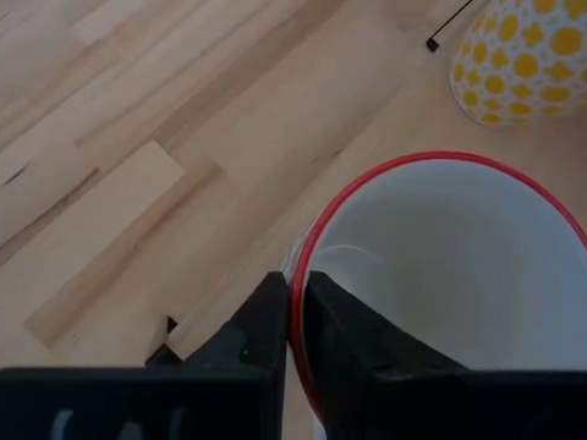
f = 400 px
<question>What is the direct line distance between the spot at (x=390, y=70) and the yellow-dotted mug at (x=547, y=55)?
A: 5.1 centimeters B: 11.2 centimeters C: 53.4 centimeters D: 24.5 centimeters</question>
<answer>D</answer>
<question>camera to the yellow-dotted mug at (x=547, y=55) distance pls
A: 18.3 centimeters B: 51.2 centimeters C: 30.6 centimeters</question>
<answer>A</answer>
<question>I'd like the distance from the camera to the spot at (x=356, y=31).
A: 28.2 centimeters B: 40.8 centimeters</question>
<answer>B</answer>
